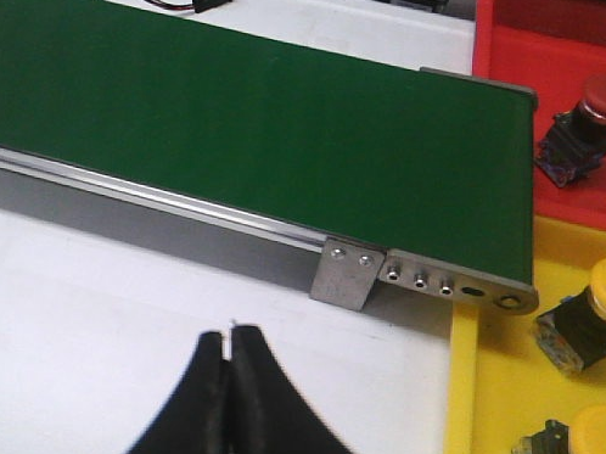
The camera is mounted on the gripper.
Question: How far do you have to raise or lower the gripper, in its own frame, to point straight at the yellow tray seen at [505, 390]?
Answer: Shift 150 mm down.

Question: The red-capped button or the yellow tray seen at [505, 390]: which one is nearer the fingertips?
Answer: Looks like the yellow tray.

